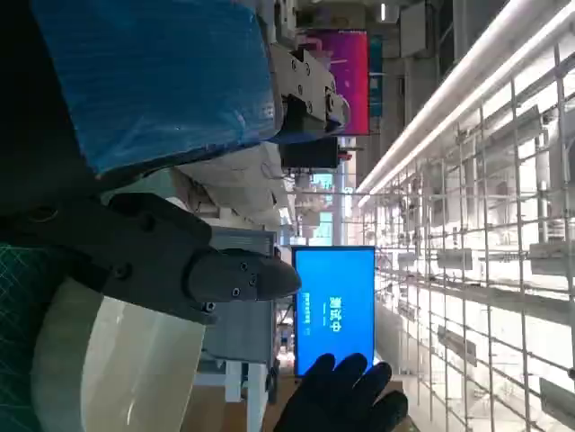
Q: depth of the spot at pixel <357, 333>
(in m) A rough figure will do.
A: 1.4 m.
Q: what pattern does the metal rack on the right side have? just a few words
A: a wire grid pattern
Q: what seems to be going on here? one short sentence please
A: a robot seems to be working or being tested near a metal mesh rack in an indoor workspace.
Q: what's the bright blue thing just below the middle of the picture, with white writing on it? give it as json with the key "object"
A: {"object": "screen"}
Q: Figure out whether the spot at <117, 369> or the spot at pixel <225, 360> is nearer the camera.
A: The spot at <117, 369>.
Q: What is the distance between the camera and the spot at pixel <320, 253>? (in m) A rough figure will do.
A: 1.5 m.
